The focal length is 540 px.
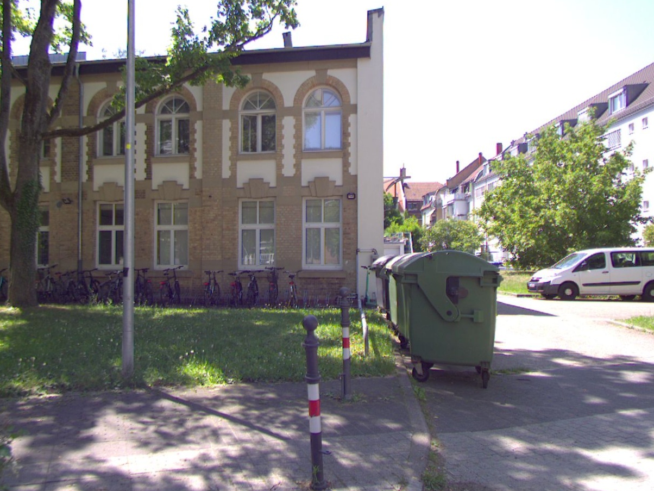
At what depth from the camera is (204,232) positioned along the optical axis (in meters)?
17.1

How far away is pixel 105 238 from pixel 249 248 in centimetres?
529

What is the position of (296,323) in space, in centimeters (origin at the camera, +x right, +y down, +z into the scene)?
(-60, 140, 1014)

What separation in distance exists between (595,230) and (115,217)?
2299 centimetres

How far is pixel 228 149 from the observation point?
56.5ft

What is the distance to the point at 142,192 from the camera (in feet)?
56.9

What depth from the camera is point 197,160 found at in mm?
17237

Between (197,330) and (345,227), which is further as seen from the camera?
(345,227)

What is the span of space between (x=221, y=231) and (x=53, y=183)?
242 inches

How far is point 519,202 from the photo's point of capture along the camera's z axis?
28515mm

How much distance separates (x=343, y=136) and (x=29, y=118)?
9138 millimetres

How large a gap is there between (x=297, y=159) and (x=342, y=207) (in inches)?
80.9

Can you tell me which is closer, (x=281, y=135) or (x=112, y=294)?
(x=112, y=294)

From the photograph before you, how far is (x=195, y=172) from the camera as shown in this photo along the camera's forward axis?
17.2 m

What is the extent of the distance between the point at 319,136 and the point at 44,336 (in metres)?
11.7

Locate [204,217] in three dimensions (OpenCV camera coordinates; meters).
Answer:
(-3.97, -0.86, 17.08)

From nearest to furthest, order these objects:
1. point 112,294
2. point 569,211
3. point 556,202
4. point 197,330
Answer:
point 197,330 < point 112,294 < point 569,211 < point 556,202

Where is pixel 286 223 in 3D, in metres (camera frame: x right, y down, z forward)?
(-1.31, -0.66, 17.02)

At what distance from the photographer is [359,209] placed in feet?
55.1

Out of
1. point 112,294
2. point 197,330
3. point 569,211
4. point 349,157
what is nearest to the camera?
point 197,330

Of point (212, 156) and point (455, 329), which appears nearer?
point (455, 329)

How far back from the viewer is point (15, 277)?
11432 mm

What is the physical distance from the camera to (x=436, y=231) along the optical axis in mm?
78207
